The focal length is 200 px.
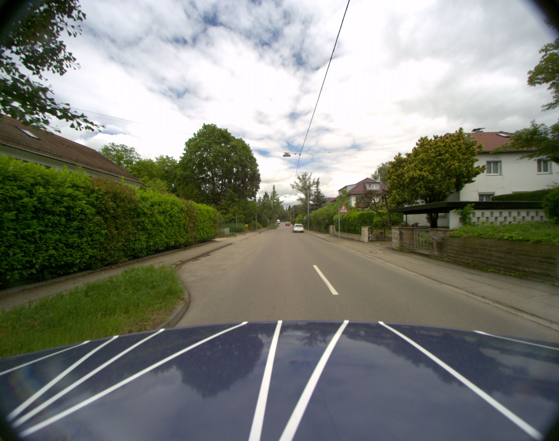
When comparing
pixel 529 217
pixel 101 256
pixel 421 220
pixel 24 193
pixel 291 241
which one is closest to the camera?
pixel 24 193

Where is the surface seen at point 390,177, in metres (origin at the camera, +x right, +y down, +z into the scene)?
(8.96, -3.73, 16.04)

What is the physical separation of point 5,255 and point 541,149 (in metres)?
14.2

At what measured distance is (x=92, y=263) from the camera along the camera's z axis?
6.03m

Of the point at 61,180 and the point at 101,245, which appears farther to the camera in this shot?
the point at 101,245

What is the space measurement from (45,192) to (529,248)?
38.9 feet

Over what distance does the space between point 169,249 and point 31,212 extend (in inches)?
247

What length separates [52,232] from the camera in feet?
16.4

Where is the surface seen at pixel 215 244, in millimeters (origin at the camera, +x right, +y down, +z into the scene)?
(-5166, 1742, 15562)

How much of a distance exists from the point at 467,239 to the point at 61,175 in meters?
12.6

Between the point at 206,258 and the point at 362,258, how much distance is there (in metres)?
7.77

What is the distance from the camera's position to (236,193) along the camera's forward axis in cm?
4275

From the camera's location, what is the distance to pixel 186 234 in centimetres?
1173

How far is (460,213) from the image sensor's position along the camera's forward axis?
1024cm

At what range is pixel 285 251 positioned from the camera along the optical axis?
11381 mm

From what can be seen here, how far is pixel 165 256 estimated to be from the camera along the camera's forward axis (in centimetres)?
994

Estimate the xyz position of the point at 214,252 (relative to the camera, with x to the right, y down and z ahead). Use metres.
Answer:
(-3.92, 1.78, 11.56)

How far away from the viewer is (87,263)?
19.7ft

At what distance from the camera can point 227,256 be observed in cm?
1025

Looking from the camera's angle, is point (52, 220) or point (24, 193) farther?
point (52, 220)

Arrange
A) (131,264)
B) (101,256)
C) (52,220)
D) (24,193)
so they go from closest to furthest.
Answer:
(24,193) → (52,220) → (101,256) → (131,264)

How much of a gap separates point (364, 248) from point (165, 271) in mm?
10436

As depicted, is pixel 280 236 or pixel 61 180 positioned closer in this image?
pixel 61 180
